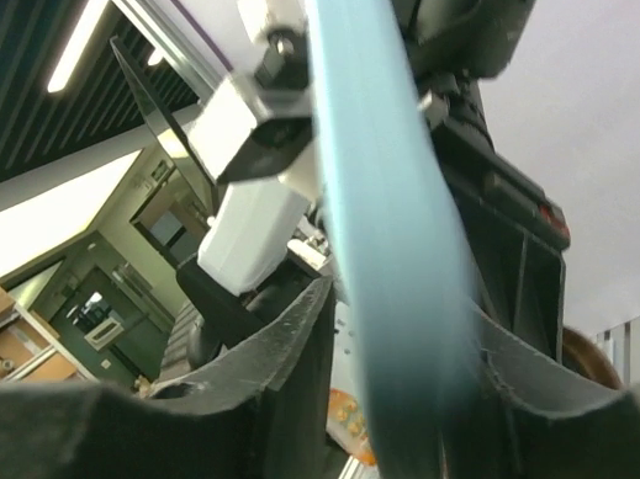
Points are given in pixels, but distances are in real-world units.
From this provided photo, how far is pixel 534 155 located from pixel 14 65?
10.921 feet

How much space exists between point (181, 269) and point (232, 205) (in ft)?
0.294

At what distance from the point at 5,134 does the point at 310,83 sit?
3.986 metres

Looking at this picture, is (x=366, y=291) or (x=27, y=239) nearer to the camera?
(x=366, y=291)

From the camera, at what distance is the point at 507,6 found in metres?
0.232

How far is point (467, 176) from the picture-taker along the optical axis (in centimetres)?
22.1

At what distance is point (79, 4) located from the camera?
3.141 m

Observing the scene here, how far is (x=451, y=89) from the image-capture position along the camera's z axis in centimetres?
25.8

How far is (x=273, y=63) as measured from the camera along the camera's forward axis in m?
0.199

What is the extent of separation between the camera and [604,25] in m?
0.509

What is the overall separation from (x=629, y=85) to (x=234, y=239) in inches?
17.20

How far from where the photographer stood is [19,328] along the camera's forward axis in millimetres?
3422

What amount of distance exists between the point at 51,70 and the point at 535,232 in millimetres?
3782

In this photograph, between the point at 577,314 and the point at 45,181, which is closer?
the point at 577,314

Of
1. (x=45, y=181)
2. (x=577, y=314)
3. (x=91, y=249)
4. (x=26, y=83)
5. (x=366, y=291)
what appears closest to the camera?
(x=366, y=291)

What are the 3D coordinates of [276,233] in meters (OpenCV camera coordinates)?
(-0.031, -0.005, 0.414)

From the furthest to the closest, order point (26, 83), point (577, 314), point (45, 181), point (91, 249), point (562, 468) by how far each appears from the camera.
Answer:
point (91, 249)
point (45, 181)
point (26, 83)
point (577, 314)
point (562, 468)

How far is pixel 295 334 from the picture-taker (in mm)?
102

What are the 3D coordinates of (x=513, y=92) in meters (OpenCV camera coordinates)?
(0.223, -0.169, 0.587)

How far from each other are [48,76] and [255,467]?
389.6cm

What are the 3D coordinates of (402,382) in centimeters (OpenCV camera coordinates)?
(1.3, 2.3, 8.6)

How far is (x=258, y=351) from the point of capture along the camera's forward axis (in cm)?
9.4

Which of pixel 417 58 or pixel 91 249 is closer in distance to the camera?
pixel 417 58
